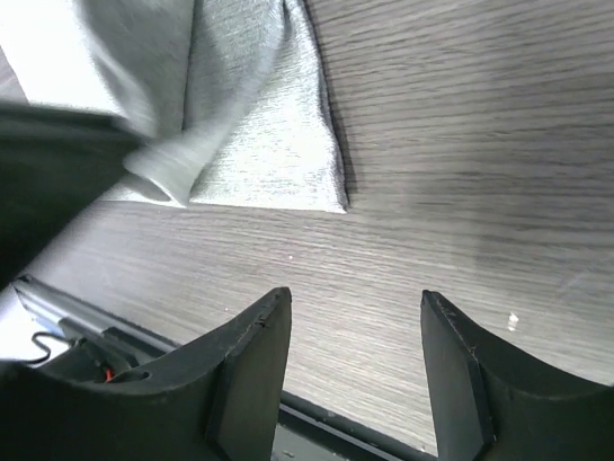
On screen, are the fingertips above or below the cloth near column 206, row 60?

Below.

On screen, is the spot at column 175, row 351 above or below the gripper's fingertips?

Below.

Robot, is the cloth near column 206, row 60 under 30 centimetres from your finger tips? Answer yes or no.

Yes.

